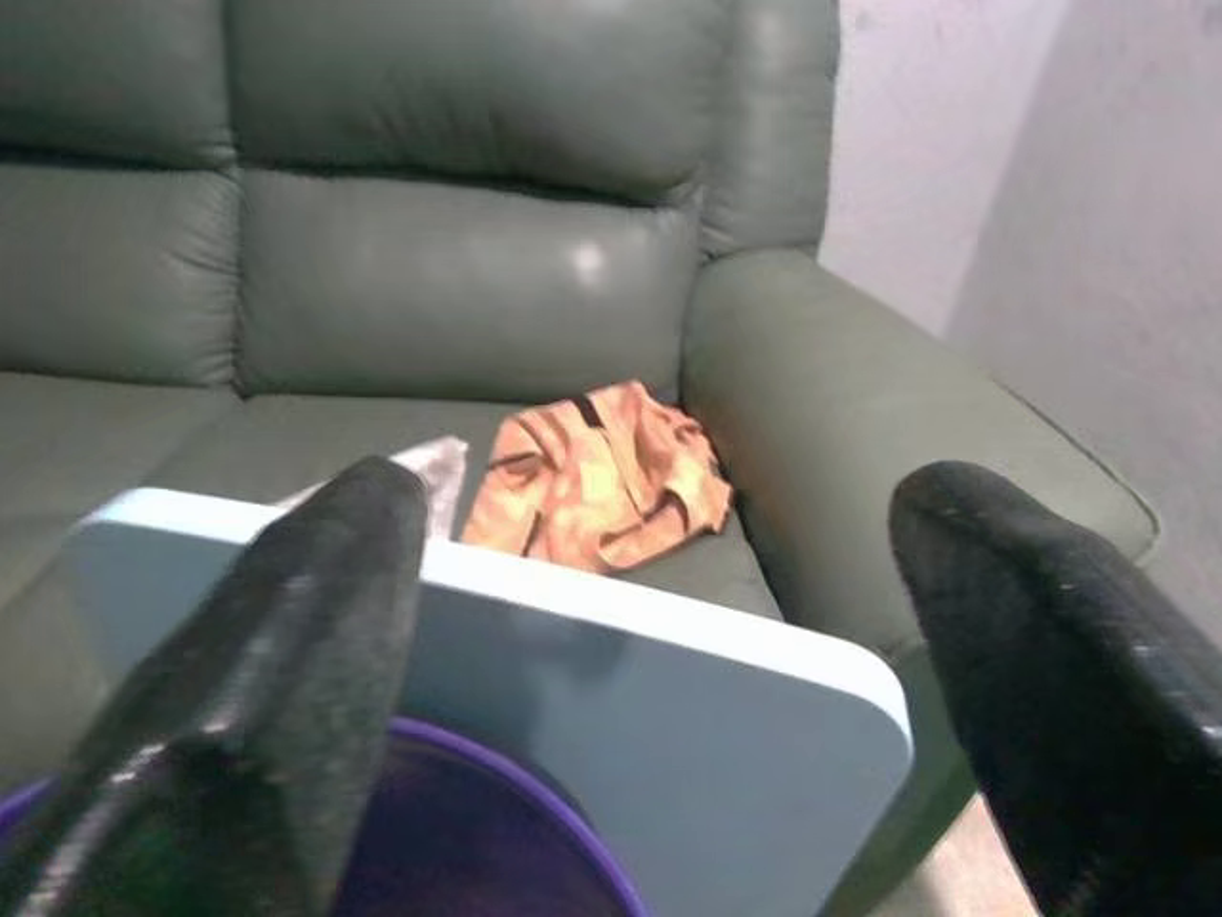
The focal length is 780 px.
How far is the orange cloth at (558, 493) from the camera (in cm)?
73.9
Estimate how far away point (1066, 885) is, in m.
0.068
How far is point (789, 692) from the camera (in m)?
0.297
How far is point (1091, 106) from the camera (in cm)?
98.6
